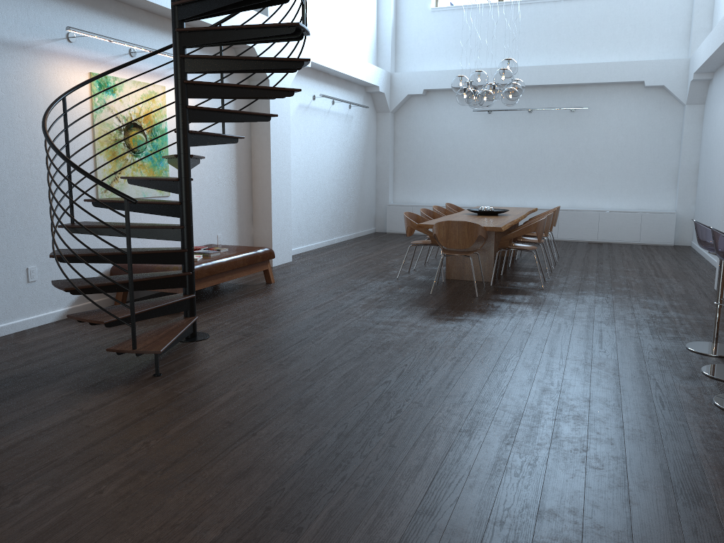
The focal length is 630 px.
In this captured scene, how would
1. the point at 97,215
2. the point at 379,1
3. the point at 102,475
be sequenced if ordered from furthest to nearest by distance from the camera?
the point at 379,1 → the point at 97,215 → the point at 102,475

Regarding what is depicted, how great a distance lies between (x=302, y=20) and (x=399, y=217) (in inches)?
346

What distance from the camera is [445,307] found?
636 centimetres

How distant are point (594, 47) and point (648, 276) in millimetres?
5733

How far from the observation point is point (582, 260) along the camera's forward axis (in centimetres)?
967

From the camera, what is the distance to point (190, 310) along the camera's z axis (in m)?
5.10

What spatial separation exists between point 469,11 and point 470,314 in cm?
878

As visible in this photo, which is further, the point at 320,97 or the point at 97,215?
the point at 320,97

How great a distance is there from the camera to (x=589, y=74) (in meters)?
11.8

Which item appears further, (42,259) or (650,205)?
(650,205)

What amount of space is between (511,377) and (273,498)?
211 centimetres

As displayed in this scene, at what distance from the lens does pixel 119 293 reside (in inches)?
249

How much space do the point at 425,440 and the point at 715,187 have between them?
8.42m

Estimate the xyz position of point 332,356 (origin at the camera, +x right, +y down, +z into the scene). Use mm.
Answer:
(-219, 635, 4675)

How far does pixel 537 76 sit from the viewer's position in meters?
12.1

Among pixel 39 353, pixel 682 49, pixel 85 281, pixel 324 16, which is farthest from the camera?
pixel 682 49

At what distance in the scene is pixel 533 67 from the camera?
1210 cm

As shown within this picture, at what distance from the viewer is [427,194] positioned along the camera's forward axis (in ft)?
44.4

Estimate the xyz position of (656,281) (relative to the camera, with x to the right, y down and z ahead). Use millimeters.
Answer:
(3703, 129, 7884)

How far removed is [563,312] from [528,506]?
12.6 feet

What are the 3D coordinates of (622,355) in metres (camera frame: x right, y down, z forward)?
(1.98, 0.64, 4.76)

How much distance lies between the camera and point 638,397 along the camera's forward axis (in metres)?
3.88

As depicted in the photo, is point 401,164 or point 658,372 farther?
point 401,164
